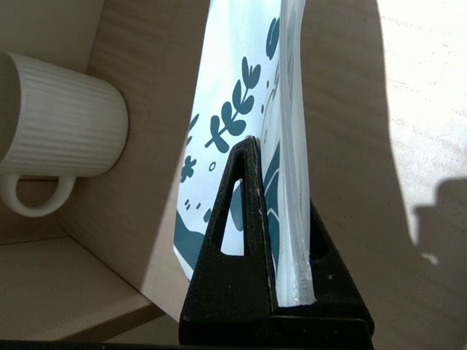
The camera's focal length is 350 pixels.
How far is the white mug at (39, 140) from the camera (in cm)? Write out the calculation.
Actual size ≈ 12.2 cm
Opposite edges: (17, 213), (62, 67)
Size in the image = sqrt((62 - 17)^2 + (213 - 67)^2) = 153 px
Depth = focal length * actual size / size in the image = 350 * 12.2 / 153 = 27.9 cm
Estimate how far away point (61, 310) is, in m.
0.247
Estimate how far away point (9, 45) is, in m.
0.291
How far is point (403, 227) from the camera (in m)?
0.185
